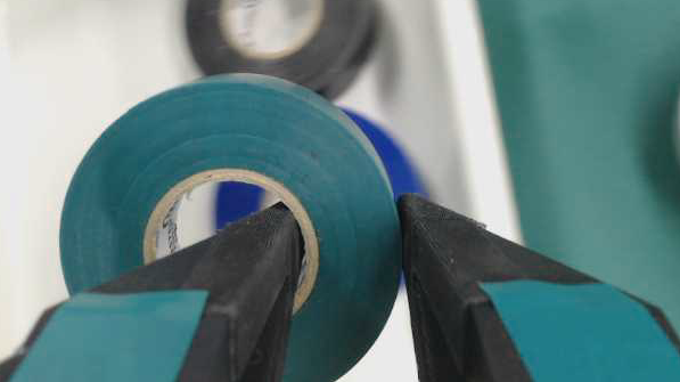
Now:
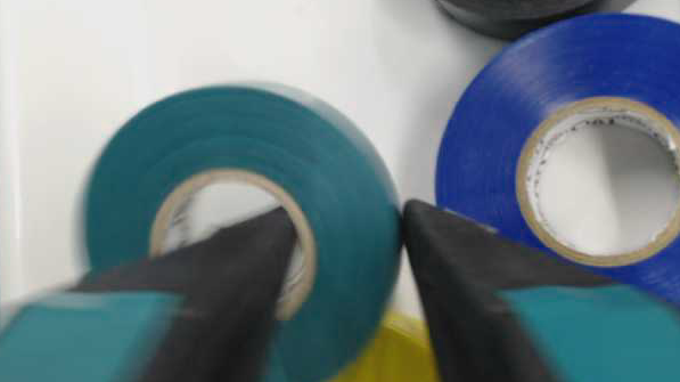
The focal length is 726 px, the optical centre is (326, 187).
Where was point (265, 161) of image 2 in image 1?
moved
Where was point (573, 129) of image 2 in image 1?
hidden
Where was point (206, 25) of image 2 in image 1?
[58, 97]
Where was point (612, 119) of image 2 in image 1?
hidden
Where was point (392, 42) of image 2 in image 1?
hidden
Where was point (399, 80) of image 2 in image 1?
hidden
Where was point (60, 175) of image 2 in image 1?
out of view
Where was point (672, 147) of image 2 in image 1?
hidden
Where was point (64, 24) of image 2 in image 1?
out of view
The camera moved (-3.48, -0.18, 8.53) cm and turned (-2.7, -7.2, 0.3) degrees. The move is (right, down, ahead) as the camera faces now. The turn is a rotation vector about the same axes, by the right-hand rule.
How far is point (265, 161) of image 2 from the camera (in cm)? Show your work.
Match in image 1: it moved, so can't triangulate
Estimated depth ≈ 12.3 cm
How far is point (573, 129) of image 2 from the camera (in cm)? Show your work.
Match in image 1: hidden, so can't triangulate
Estimated depth ≈ 16.7 cm
